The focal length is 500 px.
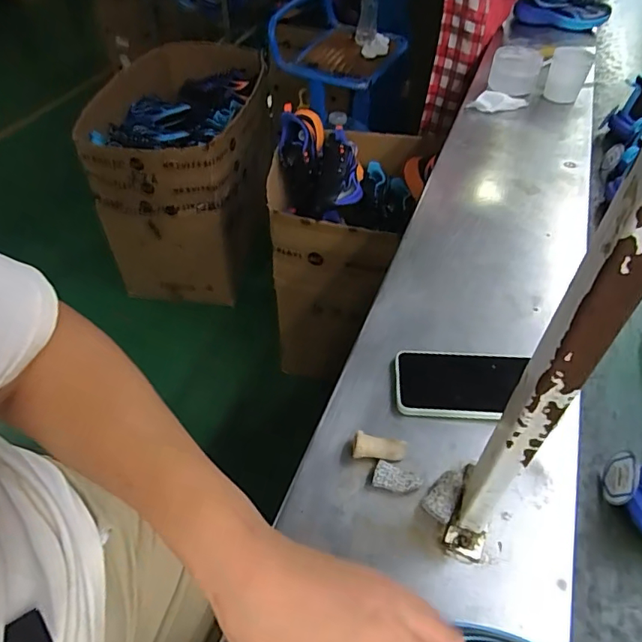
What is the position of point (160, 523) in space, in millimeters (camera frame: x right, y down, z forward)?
(-74, 93, 229)

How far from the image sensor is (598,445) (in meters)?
0.495

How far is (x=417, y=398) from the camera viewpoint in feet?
1.601

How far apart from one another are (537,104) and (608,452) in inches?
29.32

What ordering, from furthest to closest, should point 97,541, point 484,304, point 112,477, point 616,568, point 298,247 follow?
point 298,247 → point 484,304 → point 616,568 → point 97,541 → point 112,477

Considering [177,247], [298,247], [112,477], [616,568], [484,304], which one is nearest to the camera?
[112,477]

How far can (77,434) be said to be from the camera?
26.5 centimetres

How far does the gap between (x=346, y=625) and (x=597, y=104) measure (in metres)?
1.119

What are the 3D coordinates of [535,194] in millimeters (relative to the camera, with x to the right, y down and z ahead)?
(328, -193, 760)

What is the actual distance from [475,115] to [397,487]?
770 mm

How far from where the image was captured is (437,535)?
41.3 cm

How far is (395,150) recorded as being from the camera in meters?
1.223

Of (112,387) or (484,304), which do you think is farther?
(484,304)

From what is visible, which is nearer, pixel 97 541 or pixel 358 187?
pixel 97 541

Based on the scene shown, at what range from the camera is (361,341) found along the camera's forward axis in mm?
555

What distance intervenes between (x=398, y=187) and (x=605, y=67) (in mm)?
541

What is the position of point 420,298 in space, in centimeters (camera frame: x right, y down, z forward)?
(12.4, -2.8, 61.8)

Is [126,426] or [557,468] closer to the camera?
[126,426]

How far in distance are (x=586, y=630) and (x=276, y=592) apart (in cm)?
31.0

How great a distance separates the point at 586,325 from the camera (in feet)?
0.732

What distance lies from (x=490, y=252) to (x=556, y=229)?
0.112 metres

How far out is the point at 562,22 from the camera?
1.248 metres

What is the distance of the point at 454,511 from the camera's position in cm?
42.2
